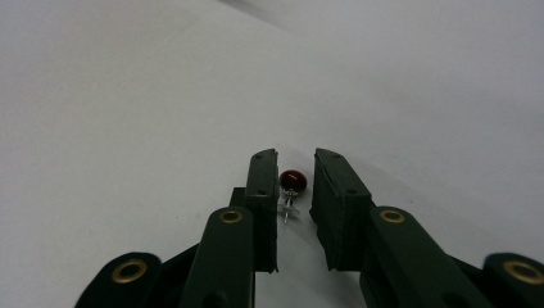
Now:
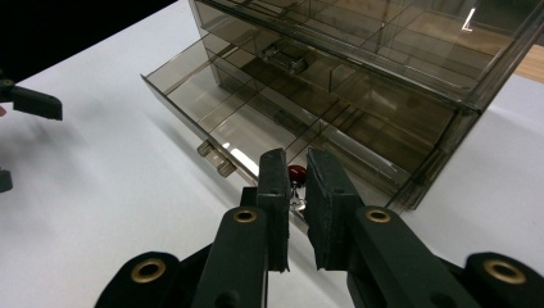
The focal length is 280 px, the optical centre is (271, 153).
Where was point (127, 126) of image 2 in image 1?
out of view
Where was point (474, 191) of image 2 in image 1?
out of view
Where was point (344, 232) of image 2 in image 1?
on the gripper
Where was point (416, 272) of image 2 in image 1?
on the gripper
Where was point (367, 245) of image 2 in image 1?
on the gripper
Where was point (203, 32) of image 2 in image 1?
out of view
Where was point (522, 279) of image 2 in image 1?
on the gripper
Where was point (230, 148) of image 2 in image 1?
out of view
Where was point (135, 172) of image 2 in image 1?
out of view
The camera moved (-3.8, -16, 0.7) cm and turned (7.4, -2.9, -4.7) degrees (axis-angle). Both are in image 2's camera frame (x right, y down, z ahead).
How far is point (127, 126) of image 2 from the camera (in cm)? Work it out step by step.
Match in image 1: out of view, so can't triangulate
Estimated depth ~ 30.1 cm
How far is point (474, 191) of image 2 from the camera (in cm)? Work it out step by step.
Match in image 1: out of view, so can't triangulate
Estimated depth ~ 21.0 cm
